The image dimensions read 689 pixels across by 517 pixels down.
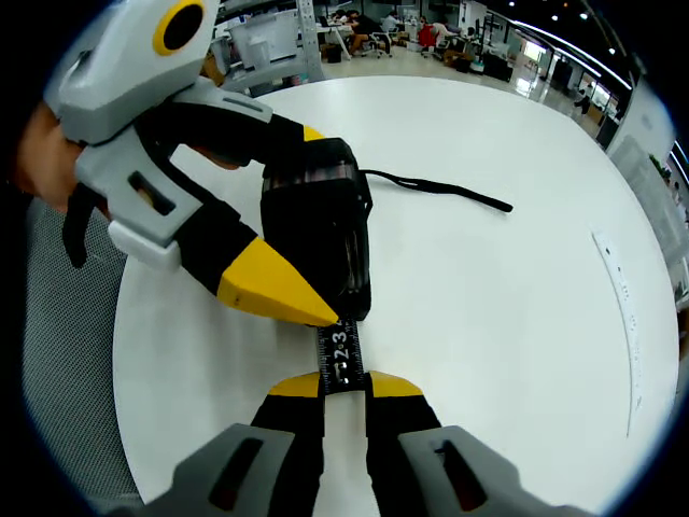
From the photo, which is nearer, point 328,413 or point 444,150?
point 328,413

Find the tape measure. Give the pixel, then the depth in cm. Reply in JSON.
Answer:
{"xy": [318, 215], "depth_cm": 8.6}

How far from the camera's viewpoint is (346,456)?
0.100 metres

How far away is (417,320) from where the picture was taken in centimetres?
13.6

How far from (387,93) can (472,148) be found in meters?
0.189

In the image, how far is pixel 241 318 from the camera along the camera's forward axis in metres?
0.144

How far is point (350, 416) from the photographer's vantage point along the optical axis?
0.369ft

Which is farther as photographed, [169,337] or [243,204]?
[243,204]

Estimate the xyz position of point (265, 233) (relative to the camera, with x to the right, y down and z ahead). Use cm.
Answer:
(-3.4, -1.4, 9.0)

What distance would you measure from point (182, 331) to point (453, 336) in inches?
7.84

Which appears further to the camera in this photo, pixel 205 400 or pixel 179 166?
pixel 179 166

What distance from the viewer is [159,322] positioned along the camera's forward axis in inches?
5.68

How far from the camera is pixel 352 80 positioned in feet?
1.119

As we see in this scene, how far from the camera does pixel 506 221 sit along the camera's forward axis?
166mm

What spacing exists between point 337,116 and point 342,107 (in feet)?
0.116

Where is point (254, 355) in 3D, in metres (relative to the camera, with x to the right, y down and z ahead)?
(-0.060, 0.059, 0.132)

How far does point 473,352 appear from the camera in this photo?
0.122 metres

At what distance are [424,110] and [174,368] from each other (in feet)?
1.374
